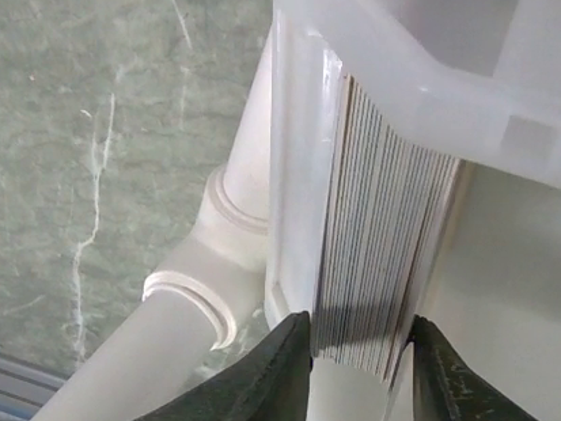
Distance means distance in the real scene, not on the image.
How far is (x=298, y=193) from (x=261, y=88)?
3.8 centimetres

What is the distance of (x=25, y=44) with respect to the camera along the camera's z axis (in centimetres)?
22.9

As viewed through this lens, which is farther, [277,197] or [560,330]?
[560,330]

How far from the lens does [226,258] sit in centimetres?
19.2

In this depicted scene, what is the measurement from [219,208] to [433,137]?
11.6 cm

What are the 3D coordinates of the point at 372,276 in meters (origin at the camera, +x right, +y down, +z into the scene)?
(0.020, 0.014, 0.126)

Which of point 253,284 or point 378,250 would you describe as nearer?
point 378,250

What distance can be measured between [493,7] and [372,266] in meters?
0.06

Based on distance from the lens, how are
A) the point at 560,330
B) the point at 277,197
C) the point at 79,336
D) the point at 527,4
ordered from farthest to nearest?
1. the point at 79,336
2. the point at 560,330
3. the point at 277,197
4. the point at 527,4

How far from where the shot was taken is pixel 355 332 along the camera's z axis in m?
0.14

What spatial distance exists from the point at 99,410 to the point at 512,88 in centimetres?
13.4

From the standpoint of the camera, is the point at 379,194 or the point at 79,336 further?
the point at 79,336

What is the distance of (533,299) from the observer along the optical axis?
0.18 m

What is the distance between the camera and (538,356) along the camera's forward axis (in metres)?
0.18

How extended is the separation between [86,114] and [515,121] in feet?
0.63

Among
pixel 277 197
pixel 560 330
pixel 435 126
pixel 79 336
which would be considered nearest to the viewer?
pixel 435 126

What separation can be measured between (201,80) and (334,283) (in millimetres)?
98

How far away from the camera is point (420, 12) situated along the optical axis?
0.11 meters

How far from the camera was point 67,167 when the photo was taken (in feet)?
0.85

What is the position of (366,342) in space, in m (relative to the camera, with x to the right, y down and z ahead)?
(0.021, 0.032, 0.140)

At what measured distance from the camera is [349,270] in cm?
12.8

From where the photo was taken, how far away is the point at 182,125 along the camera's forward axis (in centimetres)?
21.7

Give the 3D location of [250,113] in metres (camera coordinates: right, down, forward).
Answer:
(-0.007, -0.026, 0.167)
